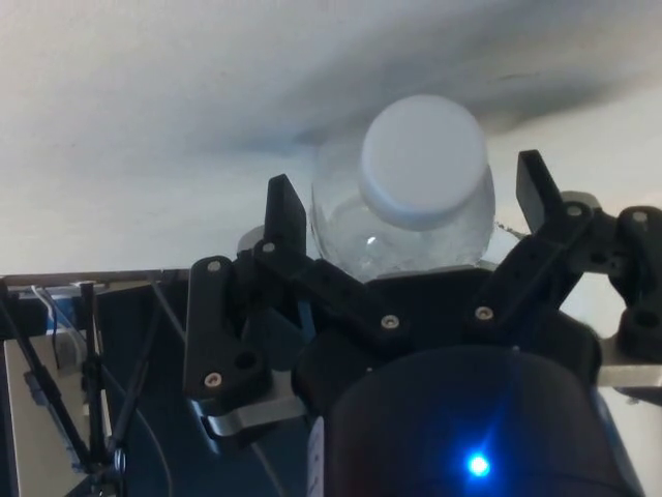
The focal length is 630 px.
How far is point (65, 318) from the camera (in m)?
1.613
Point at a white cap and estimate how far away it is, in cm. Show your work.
Position in the image: (424, 154)
Edges: (371, 209), (468, 112)
Size in the image = √((468 − 371)² + (209 − 112)²) = 137 px
Physical size ≈ 3.5 cm
Distance from the camera = focal length × physical size ÷ size in the image = 630 × 3.5 ÷ 137 = 16.1 cm
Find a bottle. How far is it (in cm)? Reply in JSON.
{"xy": [403, 186], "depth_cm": 15.8}
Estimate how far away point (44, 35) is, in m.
0.141
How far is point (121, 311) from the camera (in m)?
1.821
